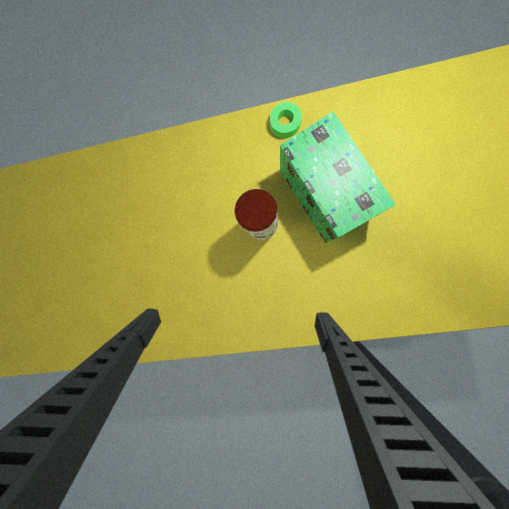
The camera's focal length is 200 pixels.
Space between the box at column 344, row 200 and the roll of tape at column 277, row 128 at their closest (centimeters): 4.8
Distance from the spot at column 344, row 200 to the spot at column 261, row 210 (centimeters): 13.4
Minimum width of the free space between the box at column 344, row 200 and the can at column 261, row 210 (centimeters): 5.6
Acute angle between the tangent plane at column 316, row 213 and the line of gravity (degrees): 1
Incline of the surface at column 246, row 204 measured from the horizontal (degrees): 0
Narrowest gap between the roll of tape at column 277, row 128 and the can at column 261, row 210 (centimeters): 15.4
